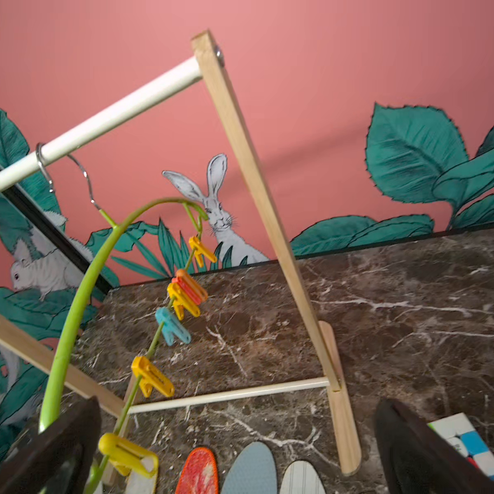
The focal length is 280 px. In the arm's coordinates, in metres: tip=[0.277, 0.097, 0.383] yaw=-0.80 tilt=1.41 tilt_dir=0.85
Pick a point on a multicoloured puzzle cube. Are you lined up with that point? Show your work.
Multicoloured puzzle cube: at (453, 427)
Going straight down, the gripper lands: below the image
Offset right in the image ≈ 0.132 m
Offset up in the image ≈ 0.098 m
Image right, in the arm's axes = (cos(yaw), sin(yaw)) = (cos(-0.80), sin(-0.80)) = (0.697, -0.717)
Image up, in the arm's axes = (-sin(yaw), cos(yaw)) = (0.717, 0.697)
Move = offset right × image right + offset up × image up = 0.132 × (0.697, -0.717) + 0.098 × (0.717, 0.697) = (0.162, -0.026) m
New position = tip + move = (0.277, 0.097) + (0.162, -0.026) = (0.439, 0.071) m
Distance to move = √(0.162² + (-0.026)²) = 0.164 m
Lined up (within 0.02 m)? 0.164 ≥ 0.02, so no
